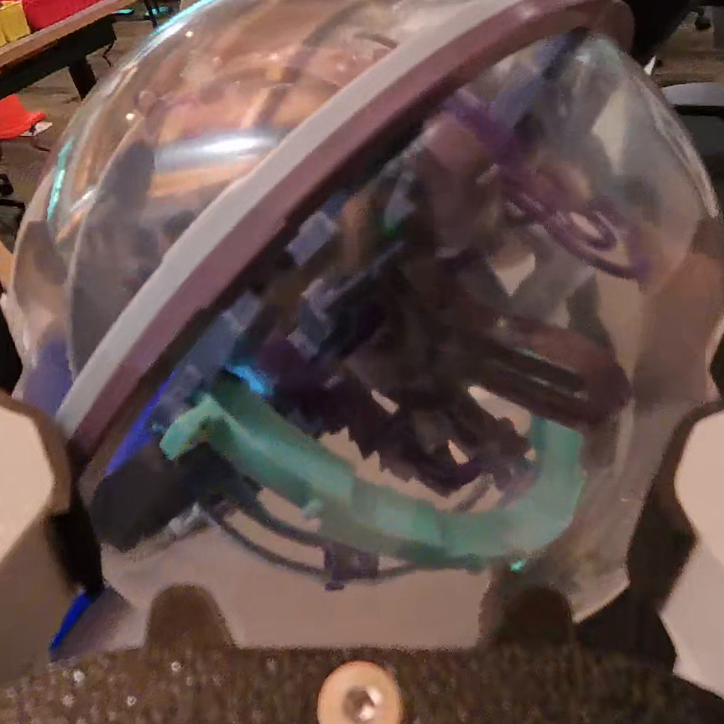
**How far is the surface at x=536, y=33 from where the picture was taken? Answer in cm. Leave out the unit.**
10.1

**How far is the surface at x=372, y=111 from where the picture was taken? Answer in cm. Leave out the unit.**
9.0

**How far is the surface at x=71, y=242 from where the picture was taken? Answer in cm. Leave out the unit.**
11.8

